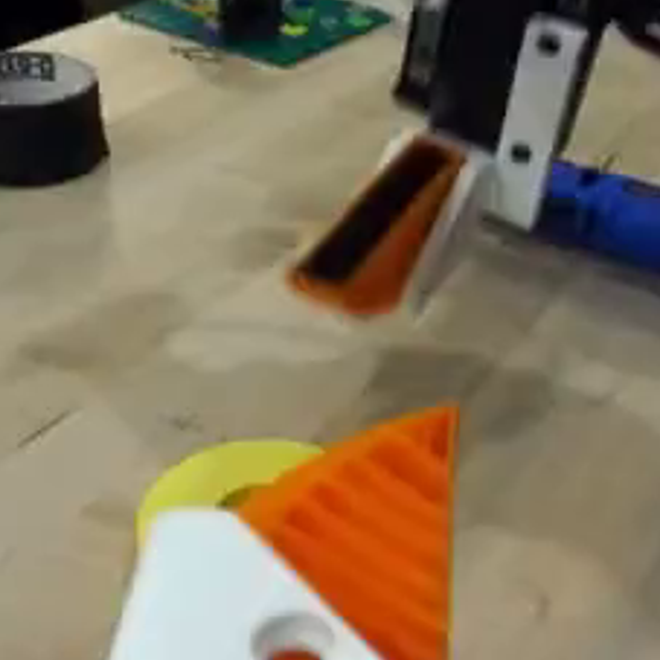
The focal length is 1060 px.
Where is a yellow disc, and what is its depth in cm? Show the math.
Pixel: (234, 469)
Endpoints: (140, 507), (303, 444)
Apparent size = √((303 − 140)² + (507 − 444)²) = 175 px
Physical size ≈ 6.5 cm
Distance = focal length × physical size ÷ apparent size = 1060 × 6.5 ÷ 175 = 39.4 cm
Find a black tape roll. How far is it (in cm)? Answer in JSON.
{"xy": [24, 135], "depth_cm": 56.8}
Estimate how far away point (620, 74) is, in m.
0.832
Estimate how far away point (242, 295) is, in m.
0.519
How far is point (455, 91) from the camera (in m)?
0.351
